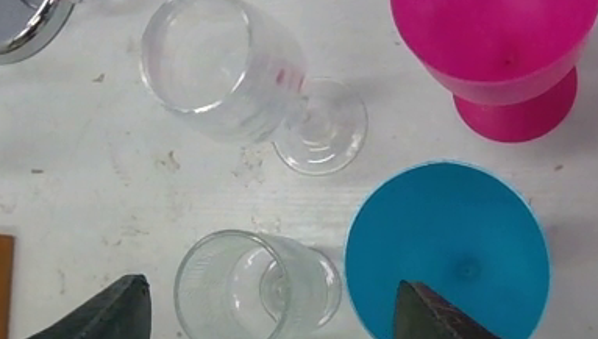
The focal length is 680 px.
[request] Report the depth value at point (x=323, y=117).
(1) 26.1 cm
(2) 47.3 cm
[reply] 2
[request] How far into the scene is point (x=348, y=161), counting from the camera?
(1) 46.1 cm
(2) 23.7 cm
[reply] 1
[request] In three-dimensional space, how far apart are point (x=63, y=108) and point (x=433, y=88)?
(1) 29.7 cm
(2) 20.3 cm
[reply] 1
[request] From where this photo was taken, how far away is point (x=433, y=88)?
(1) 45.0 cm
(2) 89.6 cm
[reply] 1
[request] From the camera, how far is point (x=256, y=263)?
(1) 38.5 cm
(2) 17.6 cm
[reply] 1
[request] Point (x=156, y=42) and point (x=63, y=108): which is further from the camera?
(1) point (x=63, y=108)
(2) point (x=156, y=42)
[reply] 1
